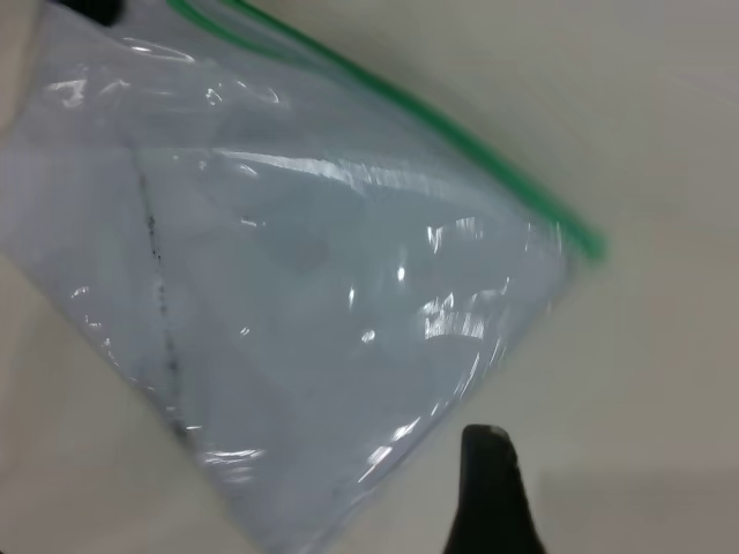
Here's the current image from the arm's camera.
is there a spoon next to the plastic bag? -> no, there's no spoon in view.
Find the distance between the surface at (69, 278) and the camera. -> 449 mm
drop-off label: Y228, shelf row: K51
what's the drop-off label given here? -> it's Y228
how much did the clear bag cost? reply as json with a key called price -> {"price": "can't tell from the photo"}
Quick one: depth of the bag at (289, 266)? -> 418 mm
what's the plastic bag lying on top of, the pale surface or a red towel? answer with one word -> surface
